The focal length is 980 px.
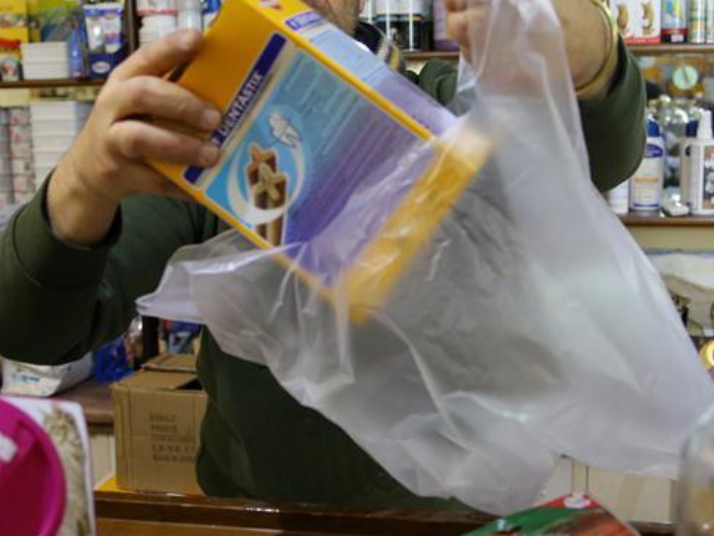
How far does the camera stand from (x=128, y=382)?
2351 millimetres

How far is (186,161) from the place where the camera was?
76 cm

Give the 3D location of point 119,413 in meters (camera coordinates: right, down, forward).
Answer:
(-0.56, 0.34, 2.32)

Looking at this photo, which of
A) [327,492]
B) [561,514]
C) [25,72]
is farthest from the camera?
[25,72]

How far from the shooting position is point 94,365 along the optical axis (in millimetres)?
2669

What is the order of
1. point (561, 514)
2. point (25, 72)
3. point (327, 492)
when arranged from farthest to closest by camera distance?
point (25, 72)
point (327, 492)
point (561, 514)

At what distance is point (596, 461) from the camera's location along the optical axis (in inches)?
30.2

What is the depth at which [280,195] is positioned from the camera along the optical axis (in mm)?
742

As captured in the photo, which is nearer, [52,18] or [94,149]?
[94,149]

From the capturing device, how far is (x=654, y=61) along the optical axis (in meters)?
2.53

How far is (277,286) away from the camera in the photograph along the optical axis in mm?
763

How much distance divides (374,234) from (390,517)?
24cm

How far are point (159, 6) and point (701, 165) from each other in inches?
55.0

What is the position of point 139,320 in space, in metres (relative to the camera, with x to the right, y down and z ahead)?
(-0.59, 0.14, 2.67)

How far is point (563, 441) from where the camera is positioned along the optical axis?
29.7 inches

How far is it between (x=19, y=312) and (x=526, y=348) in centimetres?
53

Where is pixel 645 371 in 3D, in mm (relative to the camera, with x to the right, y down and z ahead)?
(217, 78, 734)

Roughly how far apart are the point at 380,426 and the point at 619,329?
0.20m

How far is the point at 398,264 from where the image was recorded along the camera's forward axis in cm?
74

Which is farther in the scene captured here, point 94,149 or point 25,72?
point 25,72

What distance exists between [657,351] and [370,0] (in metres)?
1.88

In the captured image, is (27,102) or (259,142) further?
(27,102)

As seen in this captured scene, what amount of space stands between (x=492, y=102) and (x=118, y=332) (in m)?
0.62
